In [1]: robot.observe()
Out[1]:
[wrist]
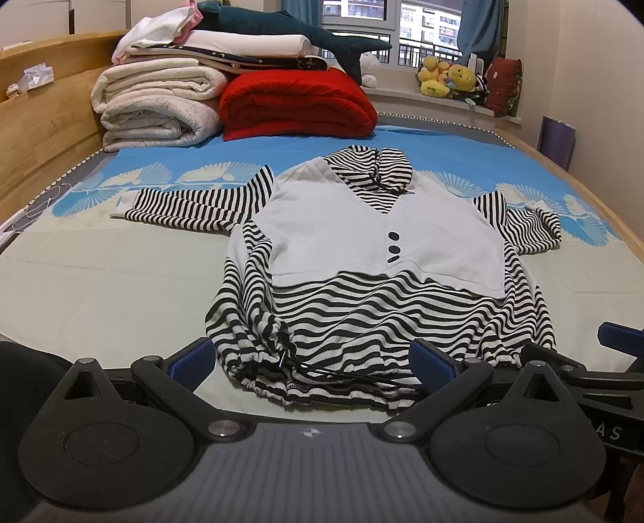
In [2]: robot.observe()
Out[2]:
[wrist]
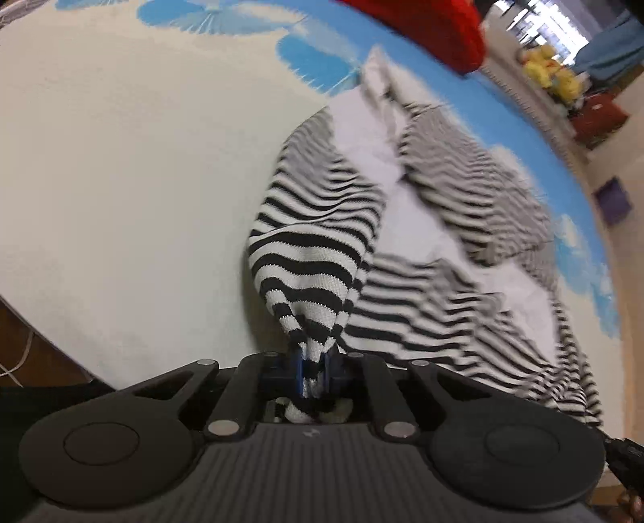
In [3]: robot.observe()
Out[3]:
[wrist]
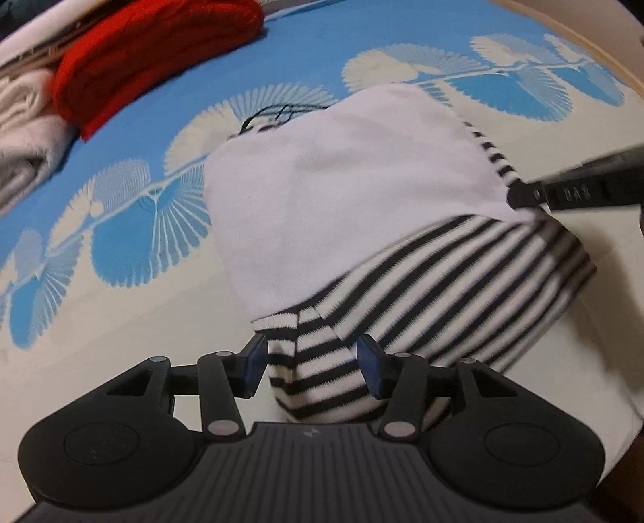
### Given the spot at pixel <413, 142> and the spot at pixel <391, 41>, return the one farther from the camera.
the spot at pixel <391, 41>

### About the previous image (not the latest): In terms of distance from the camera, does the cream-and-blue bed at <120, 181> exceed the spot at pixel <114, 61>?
no

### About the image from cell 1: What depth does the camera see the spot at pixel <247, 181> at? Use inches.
~28.9 inches

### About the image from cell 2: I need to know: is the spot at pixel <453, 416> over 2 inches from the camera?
yes

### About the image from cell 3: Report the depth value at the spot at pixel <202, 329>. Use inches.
~9.9 inches

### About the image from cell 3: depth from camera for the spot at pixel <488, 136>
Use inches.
~11.5 inches

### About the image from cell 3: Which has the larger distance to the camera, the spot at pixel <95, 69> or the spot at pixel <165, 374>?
the spot at pixel <95, 69>

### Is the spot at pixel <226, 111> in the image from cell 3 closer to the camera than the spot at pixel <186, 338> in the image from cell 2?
no

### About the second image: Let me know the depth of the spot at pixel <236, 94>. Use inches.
~11.8 inches

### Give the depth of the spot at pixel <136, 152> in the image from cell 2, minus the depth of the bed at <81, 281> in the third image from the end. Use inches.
-8.5 inches

